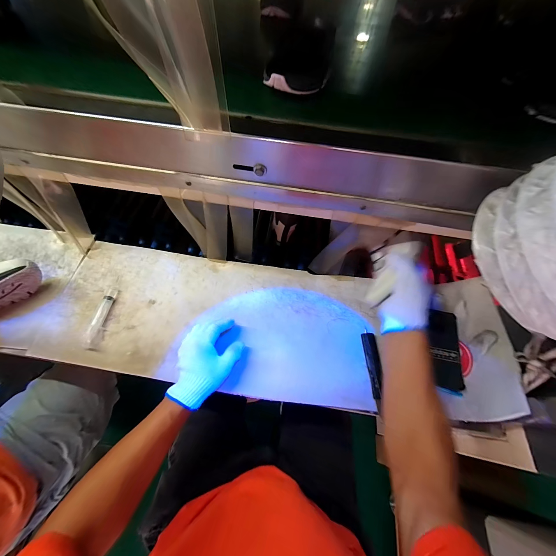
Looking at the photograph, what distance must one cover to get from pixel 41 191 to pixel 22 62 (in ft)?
1.184

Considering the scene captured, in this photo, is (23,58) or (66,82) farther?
(66,82)

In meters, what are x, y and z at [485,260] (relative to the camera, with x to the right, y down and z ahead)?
(0.266, -0.022, 0.307)

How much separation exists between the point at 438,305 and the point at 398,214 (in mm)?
290

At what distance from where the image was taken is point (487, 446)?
489 mm

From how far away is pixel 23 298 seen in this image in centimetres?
53.8

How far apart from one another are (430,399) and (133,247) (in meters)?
0.702

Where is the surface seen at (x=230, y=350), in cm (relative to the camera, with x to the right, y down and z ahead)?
(-9.2, 14.1, 46.7)

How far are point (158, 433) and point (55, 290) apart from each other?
1.457 ft

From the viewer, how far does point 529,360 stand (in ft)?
1.205

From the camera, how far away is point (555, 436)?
480mm

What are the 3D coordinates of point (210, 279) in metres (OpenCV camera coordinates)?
(-0.165, 0.003, 0.587)

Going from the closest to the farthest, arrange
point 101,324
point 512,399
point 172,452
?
point 512,399
point 101,324
point 172,452

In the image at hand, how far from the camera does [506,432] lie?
467mm

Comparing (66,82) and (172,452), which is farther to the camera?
(66,82)

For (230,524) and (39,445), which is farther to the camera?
(39,445)

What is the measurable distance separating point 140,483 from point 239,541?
17.7 centimetres

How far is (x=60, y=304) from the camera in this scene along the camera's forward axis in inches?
21.37

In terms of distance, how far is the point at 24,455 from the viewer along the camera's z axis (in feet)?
1.708

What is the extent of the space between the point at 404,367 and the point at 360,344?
137 millimetres

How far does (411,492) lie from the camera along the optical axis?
31.7 centimetres

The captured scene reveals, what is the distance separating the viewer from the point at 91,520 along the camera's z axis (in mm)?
323

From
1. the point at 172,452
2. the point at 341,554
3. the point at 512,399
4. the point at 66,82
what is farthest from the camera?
the point at 66,82
